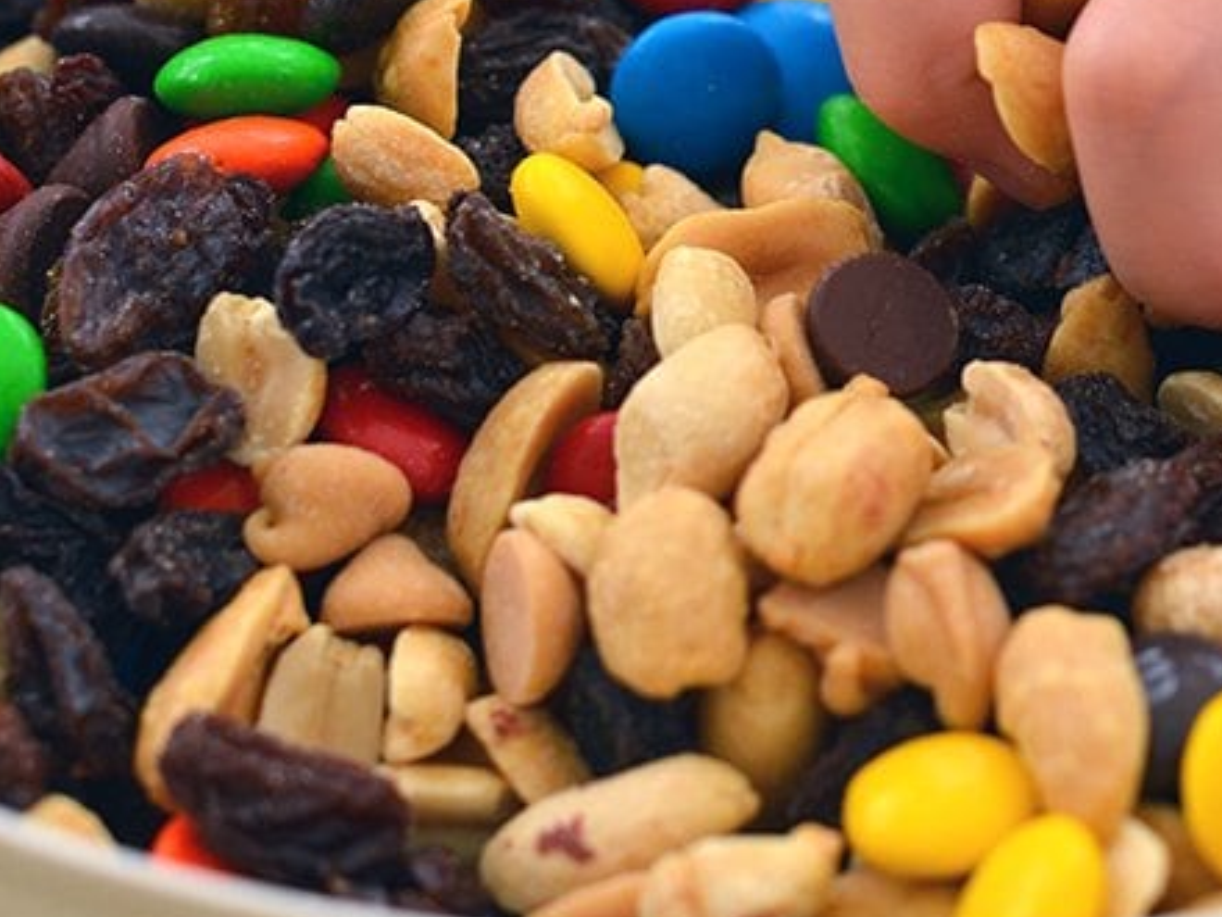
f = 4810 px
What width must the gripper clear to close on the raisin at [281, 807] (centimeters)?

Roughly 0.8 centimeters

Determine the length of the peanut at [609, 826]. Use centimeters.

Roughly 1.6 centimeters

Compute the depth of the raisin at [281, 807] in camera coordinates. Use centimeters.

Roughly 27.6 centimeters

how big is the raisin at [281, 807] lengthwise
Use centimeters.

Roughly 1.5 centimeters

